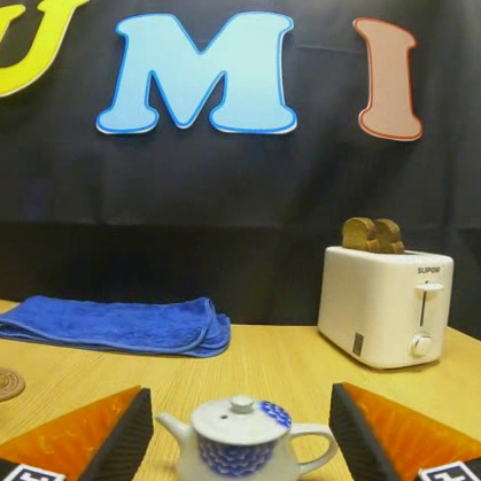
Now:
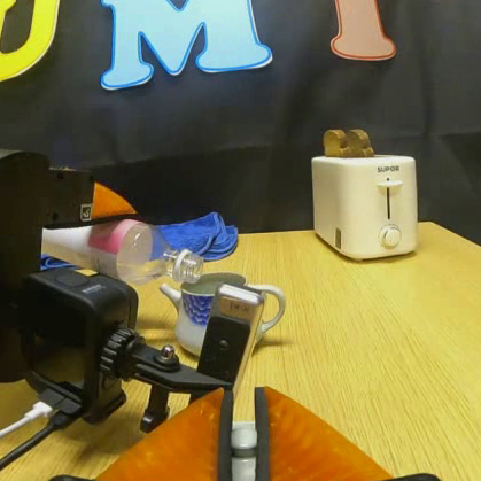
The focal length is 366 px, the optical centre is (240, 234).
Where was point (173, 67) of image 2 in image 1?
[183, 118]
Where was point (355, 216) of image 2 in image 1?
[384, 321]
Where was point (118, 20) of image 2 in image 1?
[130, 52]
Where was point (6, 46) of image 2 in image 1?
[1, 60]
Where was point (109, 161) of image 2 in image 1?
[89, 219]
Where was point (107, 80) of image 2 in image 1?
[103, 121]
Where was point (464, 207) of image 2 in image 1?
[476, 306]
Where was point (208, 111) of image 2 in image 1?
[213, 177]
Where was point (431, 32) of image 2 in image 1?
[459, 114]
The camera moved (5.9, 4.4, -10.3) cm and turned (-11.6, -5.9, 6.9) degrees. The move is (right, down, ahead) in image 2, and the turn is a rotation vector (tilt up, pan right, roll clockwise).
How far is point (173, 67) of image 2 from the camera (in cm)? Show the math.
Match in image 1: (183, 118)
Lens distortion: too large to triangulate
Depth by eye ≈ 65.1 cm
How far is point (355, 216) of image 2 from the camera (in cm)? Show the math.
Match in image 1: (384, 321)
Lens distortion: too large to triangulate
Depth by eye ≈ 50.1 cm
